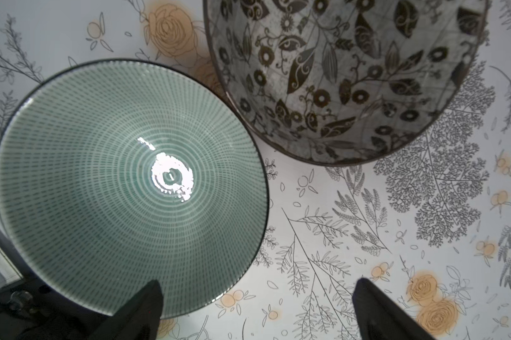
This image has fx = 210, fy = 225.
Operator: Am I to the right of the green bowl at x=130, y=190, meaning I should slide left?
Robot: yes
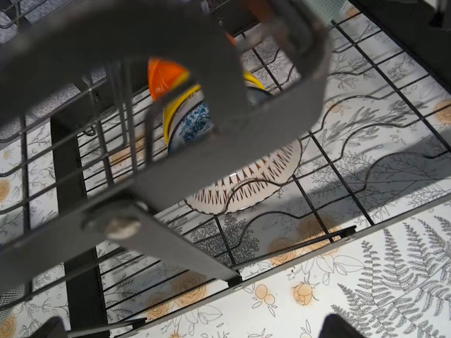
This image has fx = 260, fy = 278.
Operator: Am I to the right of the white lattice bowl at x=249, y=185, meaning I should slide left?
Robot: no
